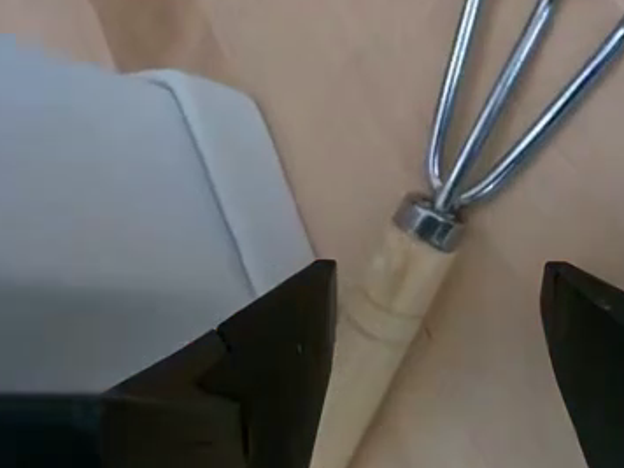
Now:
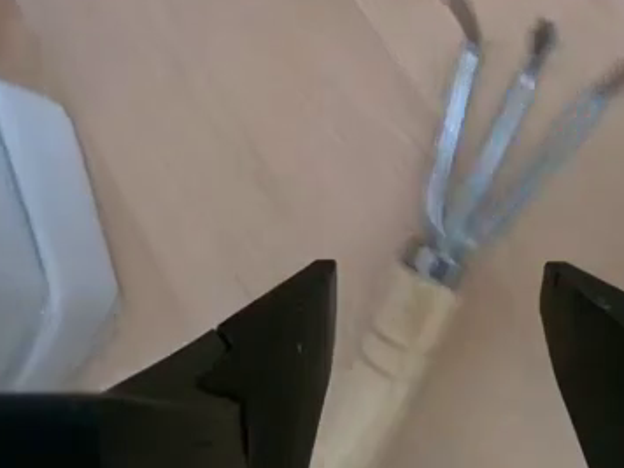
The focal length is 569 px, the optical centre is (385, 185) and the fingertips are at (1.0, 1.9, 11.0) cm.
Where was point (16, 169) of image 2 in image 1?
[208, 164]
